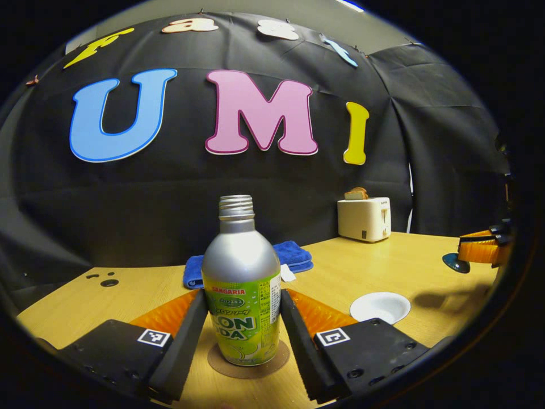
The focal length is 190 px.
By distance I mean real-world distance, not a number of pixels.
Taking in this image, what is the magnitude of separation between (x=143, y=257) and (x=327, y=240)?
649 millimetres

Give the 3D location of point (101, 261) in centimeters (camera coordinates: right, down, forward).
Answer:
(-49.3, 19.3, 33.1)

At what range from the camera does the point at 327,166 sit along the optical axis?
62.2cm

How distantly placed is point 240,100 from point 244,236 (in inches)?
19.09

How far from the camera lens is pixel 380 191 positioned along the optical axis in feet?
2.555

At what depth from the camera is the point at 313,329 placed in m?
0.077

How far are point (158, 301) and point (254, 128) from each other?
0.534m

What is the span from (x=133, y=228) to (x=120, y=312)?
263mm

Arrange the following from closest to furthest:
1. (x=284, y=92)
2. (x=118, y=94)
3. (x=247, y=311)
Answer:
(x=247, y=311) < (x=118, y=94) < (x=284, y=92)

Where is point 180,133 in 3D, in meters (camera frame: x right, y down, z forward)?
(-0.224, -0.208, 0.382)

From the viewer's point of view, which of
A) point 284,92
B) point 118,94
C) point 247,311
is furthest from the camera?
point 284,92

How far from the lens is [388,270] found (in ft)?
1.147

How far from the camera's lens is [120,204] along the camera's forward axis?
1.116 ft

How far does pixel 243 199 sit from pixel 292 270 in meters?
0.354

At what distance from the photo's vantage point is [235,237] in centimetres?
11.7

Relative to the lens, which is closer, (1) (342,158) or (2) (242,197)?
(2) (242,197)

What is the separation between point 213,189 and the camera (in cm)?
45.2

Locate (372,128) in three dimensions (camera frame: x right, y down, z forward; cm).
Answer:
(51.5, -42.1, 73.6)

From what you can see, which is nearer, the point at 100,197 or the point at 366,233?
the point at 100,197

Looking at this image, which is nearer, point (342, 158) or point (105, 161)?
point (105, 161)

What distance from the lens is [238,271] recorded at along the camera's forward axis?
0.103 metres

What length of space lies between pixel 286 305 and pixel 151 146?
18.11 inches

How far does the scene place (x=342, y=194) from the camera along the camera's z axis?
0.688 m
